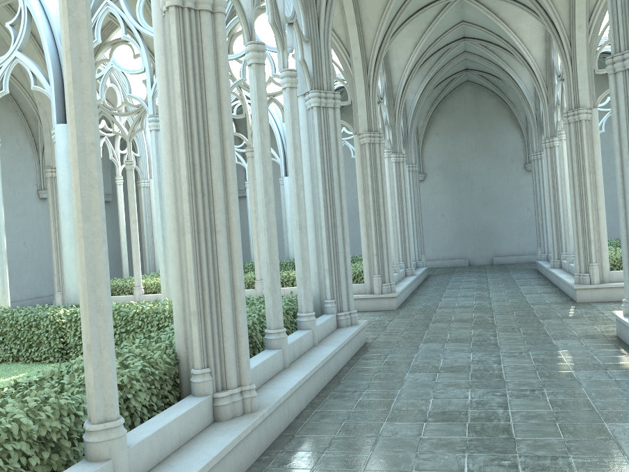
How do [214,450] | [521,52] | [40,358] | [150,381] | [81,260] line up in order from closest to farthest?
[81,260] < [214,450] < [150,381] < [40,358] < [521,52]

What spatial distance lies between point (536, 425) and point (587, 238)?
850 cm

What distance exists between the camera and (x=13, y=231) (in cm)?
2058

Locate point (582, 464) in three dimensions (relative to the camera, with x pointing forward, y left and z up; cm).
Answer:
(456, -199, -170)

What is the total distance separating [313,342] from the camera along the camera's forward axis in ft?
27.0

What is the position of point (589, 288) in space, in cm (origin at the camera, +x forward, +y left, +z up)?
(1279, -573, -109)

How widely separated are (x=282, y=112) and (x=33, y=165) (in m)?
11.4

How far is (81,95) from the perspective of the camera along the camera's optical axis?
3.78 metres

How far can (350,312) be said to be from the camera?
384 inches

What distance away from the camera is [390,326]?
38.1 ft

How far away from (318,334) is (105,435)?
4937 millimetres

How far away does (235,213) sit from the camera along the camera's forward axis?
5332mm

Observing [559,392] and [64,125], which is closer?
[559,392]

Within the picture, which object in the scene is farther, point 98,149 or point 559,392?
point 559,392

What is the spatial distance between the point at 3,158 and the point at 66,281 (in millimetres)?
11740

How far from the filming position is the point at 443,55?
20.4 metres

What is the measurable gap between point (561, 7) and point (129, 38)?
28.6 feet

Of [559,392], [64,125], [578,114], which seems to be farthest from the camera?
[578,114]

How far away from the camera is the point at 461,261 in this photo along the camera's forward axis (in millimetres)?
26007

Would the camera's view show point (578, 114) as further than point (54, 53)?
Yes

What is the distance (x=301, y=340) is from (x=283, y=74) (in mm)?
3495

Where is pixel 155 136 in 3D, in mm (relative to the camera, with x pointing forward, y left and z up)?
(10578, 2725, 1703)

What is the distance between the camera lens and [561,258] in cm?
1736
